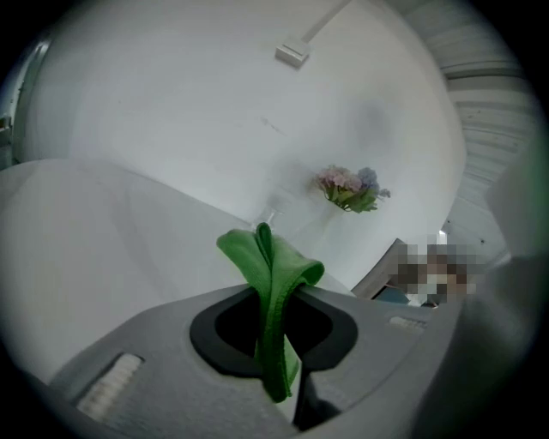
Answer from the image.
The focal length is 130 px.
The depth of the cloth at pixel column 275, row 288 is 8.5 cm.
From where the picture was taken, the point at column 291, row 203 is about 45.0 cm away.
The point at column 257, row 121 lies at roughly 33.2 cm from the camera.
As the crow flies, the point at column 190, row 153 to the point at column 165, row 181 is 12.9 cm.
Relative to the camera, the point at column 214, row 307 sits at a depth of 6.2 cm.
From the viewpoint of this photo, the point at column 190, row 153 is 33.8 cm away.
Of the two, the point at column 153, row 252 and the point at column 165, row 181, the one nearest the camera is the point at column 153, row 252.
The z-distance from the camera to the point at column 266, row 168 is 39.2 cm.
